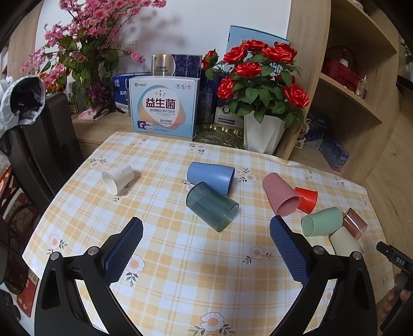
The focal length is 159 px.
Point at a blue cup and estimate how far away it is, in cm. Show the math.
Location: (210, 177)
Endpoints: (188, 168), (232, 182)
Apparent size = √((232 − 188)² + (182 − 168)²) = 46 px
Real size ≈ 11.0 cm
Distance = focal length × real size / apparent size = 159 × 11.0 / 46 = 38.0 cm
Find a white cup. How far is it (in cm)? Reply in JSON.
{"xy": [117, 178], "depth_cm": 32.7}
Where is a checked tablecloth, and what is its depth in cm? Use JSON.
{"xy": [180, 271], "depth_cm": 24.3}
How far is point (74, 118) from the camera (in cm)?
74.2
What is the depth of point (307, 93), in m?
0.376
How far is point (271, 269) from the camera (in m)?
0.256
